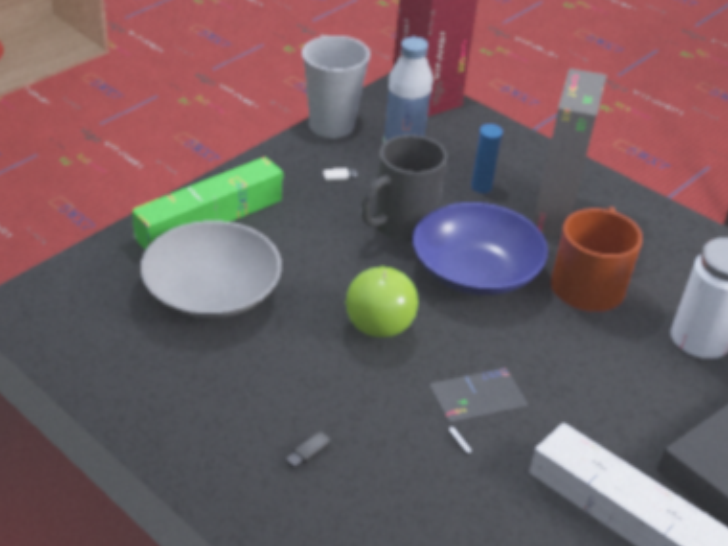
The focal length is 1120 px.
* **the bottle at (x=409, y=92) camera distance:** 1.4 meters.
* **the box at (x=638, y=508) camera distance:** 1.0 meters.
* **the surface at (x=340, y=175) camera distance:** 1.4 meters.
* **the bowl at (x=211, y=269) camera distance:** 1.3 meters.
* **the surface at (x=37, y=286) camera distance:** 1.2 meters.
